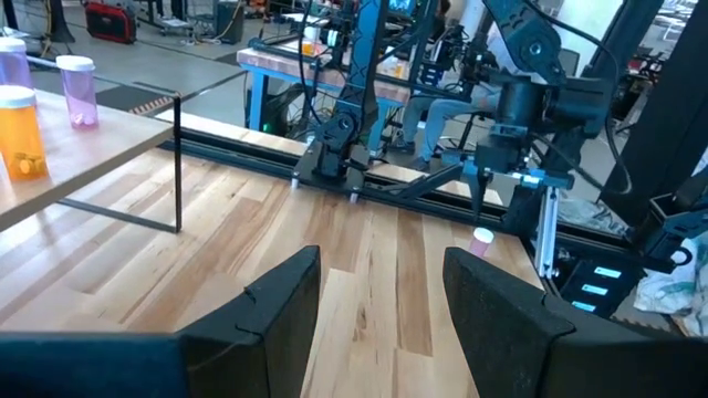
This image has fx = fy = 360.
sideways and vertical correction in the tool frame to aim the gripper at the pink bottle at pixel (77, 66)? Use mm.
You'd move 266 mm to the left and 61 mm up.
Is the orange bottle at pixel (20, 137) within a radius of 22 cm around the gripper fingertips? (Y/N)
N
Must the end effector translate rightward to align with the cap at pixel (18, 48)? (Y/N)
N
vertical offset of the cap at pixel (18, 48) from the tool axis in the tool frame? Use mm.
In the end effector's frame, the vertical correction needed to align with the cap at pixel (18, 48) is 77 mm up.
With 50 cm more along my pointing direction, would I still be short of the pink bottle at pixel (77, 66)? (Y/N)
N
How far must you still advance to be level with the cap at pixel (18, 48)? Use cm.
26.2 cm or so.
